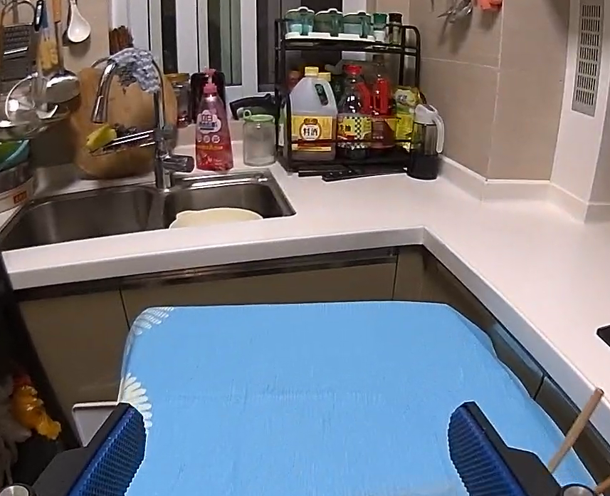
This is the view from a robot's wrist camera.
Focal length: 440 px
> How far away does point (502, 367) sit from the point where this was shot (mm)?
I'd estimate 546 mm.
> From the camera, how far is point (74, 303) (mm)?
736 mm from the camera.
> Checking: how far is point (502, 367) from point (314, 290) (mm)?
I get 399 mm.
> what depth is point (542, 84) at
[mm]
Around 885 mm.
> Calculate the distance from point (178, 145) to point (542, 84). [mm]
About 972 mm.
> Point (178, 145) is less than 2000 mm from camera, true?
yes
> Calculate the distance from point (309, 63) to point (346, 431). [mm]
Close to 1025 mm.
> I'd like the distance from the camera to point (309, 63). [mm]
About 1173 mm from the camera.
